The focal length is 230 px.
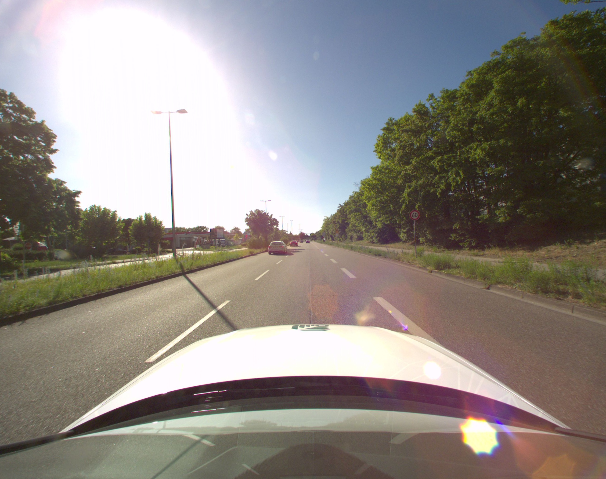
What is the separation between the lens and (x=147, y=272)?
9413 mm

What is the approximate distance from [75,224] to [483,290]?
1403 inches

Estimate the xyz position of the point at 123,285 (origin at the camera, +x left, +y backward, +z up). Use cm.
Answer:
(596, -737, -152)

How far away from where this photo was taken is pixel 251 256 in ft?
75.7

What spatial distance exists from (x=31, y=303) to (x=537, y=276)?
11.5 meters

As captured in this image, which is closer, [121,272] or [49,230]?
[121,272]

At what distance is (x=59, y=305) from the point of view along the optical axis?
17.5ft

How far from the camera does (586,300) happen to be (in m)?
4.48

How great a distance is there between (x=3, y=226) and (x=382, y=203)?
35.7 m

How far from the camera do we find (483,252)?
1287 cm

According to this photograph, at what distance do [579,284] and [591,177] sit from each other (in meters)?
9.58

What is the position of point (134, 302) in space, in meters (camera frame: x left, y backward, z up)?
(4.54, -5.96, -1.66)

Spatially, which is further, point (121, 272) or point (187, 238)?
point (187, 238)

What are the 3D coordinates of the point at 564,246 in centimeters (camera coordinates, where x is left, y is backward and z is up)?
(-1123, -990, -38)

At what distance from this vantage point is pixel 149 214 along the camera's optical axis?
4666 centimetres

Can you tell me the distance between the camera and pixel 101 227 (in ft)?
118

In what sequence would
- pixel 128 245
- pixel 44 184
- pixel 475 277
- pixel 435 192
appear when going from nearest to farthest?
pixel 475 277 → pixel 435 192 → pixel 44 184 → pixel 128 245

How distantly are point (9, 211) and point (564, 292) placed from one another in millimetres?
36512

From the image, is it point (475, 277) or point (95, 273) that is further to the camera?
point (95, 273)

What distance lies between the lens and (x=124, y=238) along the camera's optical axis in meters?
49.9

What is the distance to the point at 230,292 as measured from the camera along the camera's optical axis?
6768 millimetres

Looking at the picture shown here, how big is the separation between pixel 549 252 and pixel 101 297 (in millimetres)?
16889

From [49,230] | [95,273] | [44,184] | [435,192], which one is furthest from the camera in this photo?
[49,230]
